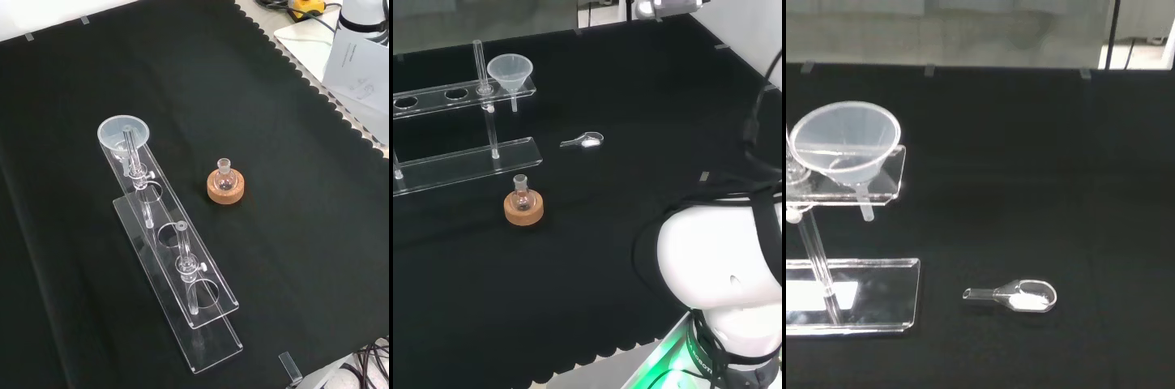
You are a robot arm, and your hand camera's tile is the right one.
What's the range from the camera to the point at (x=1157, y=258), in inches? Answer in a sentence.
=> The depth of the point at (x=1157, y=258) is 24.6 inches.
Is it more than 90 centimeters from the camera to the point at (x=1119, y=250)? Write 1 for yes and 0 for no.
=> 0
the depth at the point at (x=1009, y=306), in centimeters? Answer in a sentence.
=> The point at (x=1009, y=306) lies at roughly 56.0 centimeters from the camera.
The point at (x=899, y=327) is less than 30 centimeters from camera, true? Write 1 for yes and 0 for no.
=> 0
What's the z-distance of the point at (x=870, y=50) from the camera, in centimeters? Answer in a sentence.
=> The z-distance from the camera to the point at (x=870, y=50) is 135.7 centimeters.
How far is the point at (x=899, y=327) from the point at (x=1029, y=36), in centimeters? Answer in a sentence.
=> A string stretched from the point at (x=899, y=327) to the point at (x=1029, y=36) would measure 100.5 centimeters.
